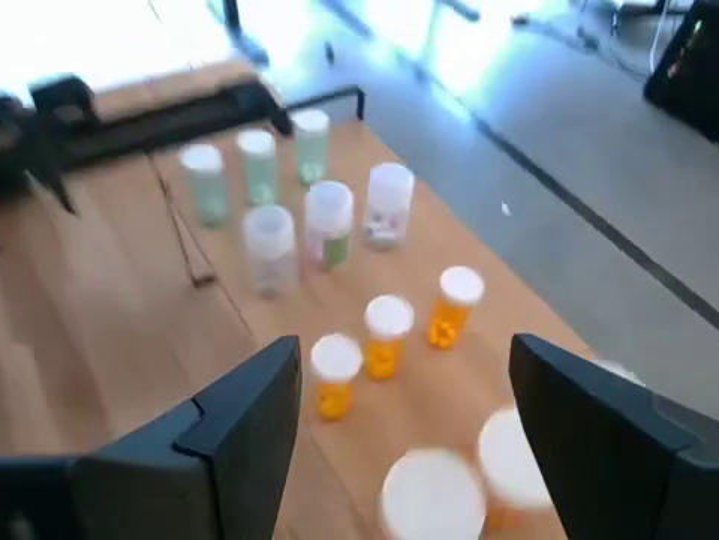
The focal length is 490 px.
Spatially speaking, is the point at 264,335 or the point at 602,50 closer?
the point at 264,335

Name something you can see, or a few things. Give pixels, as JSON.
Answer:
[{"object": "orange bottles", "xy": [388, 333]}]

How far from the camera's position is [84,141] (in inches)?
23.96

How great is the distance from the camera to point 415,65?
2.39 m

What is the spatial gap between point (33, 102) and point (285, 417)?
1.380 ft

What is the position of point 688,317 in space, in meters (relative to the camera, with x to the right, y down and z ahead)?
(1.087, 0.156, 1.575)

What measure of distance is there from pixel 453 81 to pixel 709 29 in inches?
44.01

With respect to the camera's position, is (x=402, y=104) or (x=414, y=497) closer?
(x=414, y=497)

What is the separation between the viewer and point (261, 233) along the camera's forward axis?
37.5 centimetres

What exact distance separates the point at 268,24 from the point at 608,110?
174.3 cm

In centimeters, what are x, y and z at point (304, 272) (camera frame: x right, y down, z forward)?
(-5.1, 0.2, 45.7)

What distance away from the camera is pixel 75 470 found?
0.04 metres

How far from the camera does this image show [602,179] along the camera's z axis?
1.98 m

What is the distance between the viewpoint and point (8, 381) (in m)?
0.43

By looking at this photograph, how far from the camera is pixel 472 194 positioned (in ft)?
6.04

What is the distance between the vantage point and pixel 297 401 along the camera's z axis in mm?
99

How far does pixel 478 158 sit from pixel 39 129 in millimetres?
1783
